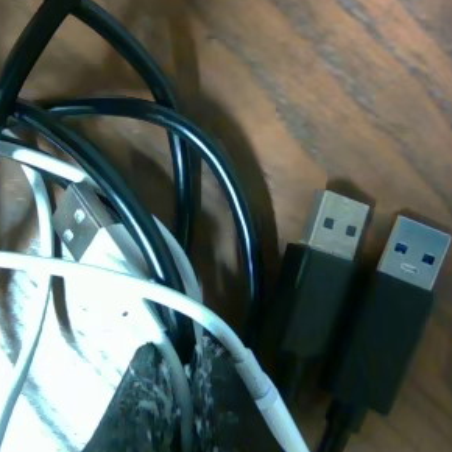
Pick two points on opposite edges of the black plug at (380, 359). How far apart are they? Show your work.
Actual span ≈ 1.3 cm
Opposite edges: (343, 345), (405, 370)
Apparent span = √((405 - 343)² + (370 - 345)²) = 67 px
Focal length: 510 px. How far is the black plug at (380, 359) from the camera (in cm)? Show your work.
Depth = focal length × actual span / apparent span = 510 × 1.3 / 67 = 9.9 cm
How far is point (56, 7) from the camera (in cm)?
9.9
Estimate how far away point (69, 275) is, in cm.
9.9
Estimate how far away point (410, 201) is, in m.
0.11
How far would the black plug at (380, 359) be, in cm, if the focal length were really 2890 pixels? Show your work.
Depth = focal length × actual span / apparent span = 2890 × 1.3 / 67 = 56.1 cm
